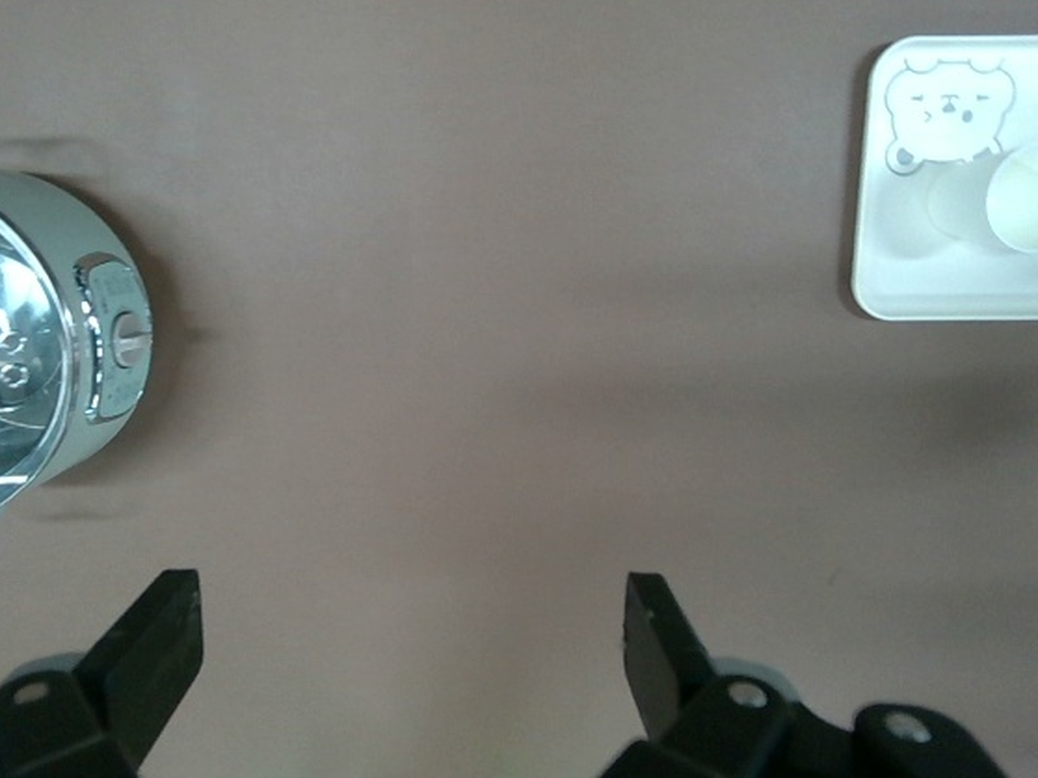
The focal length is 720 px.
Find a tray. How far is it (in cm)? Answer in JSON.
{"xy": [955, 99], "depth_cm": 56.7}
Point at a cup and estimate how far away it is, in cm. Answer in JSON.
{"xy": [986, 200], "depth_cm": 49.8}
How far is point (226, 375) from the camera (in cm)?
61.2
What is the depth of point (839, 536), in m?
0.63
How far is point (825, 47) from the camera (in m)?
0.56
